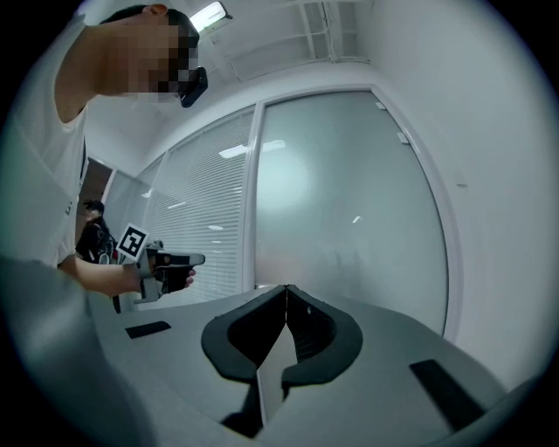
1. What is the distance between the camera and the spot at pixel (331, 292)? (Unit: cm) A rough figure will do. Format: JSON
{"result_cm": 45}
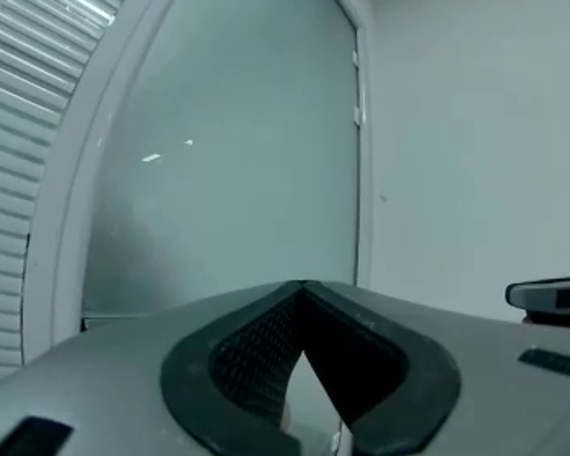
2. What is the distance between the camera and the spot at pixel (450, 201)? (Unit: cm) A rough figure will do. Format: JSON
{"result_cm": 107}
